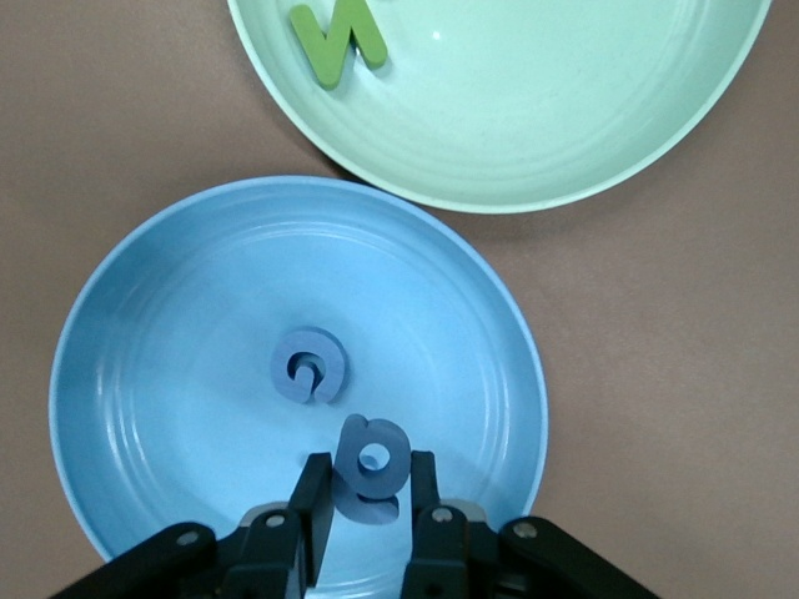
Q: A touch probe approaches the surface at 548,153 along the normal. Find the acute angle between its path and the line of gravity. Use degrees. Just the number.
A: 28
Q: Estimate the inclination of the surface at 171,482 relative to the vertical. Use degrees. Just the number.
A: 68
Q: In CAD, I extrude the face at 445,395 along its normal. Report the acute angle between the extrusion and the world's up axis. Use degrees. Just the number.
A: 4
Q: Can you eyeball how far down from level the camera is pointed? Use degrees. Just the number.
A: 83
